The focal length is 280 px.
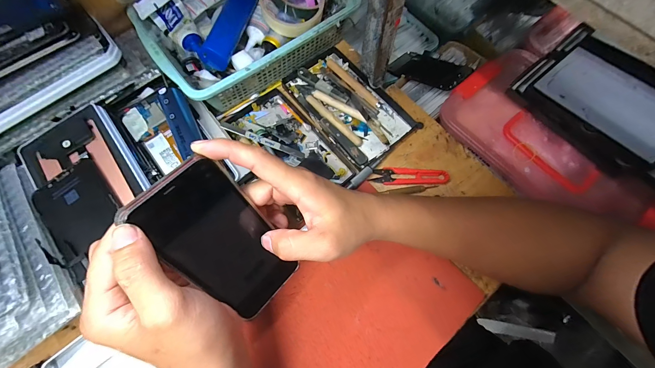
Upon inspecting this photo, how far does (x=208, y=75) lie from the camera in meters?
0.369

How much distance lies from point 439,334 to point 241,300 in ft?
0.701

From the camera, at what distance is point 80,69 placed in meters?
0.307

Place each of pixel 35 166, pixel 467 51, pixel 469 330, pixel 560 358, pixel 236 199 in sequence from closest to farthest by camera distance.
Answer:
pixel 236 199 → pixel 35 166 → pixel 469 330 → pixel 467 51 → pixel 560 358

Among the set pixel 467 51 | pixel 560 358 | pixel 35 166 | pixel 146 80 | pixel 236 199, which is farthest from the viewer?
pixel 560 358

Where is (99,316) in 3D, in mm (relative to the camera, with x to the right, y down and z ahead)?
(-141, 82, 173)

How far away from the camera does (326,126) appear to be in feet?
1.241

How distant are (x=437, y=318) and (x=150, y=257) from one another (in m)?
0.286

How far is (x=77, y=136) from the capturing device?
1.053 ft

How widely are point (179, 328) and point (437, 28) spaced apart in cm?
64.0

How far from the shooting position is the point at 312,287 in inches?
12.67

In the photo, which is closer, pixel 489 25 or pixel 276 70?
pixel 276 70

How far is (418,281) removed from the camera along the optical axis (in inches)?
12.60

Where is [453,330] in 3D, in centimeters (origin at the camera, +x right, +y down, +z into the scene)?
(13.7, 16.0, 30.3)

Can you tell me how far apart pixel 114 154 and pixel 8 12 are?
0.569 feet

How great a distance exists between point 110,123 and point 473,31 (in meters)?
0.602

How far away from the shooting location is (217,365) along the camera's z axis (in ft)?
0.622

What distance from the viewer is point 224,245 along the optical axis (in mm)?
235

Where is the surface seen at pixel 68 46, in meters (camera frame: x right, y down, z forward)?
(-0.281, -0.150, 0.302)

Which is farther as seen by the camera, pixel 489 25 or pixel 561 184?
pixel 489 25

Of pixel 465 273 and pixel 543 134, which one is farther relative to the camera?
pixel 543 134

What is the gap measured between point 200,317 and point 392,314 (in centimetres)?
21.1

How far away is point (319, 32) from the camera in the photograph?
1.172 ft
